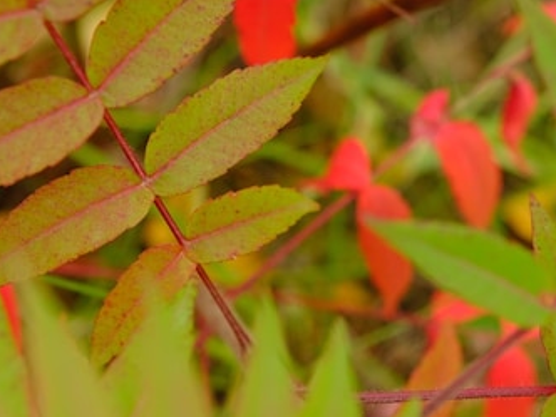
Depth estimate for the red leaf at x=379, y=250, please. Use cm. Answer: 48.3 cm.
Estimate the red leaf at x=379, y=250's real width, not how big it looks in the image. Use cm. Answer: 1.9 cm.
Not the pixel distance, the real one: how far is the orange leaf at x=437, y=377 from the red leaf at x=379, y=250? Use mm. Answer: 56 mm.
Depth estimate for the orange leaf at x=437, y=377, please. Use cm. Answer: 44.1 cm.
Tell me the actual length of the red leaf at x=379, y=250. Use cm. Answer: 4.1 cm.
